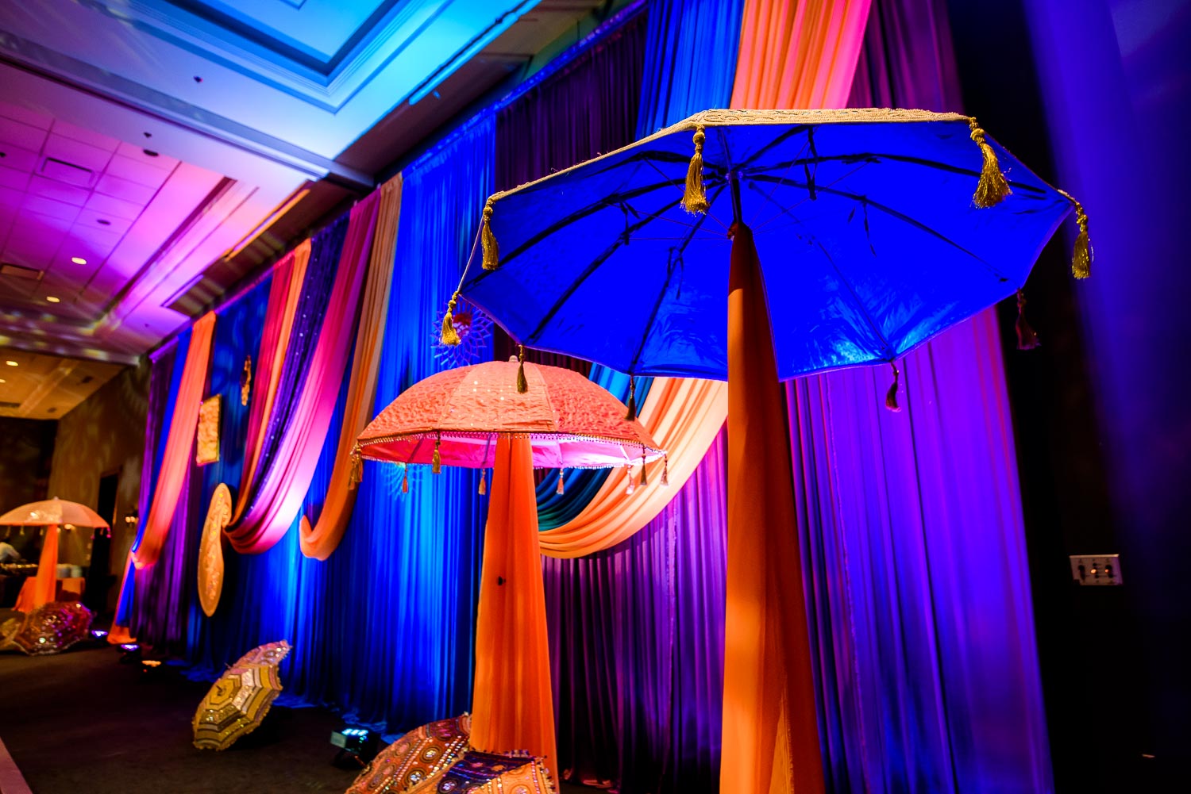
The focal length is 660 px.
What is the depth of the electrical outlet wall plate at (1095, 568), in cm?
191.3
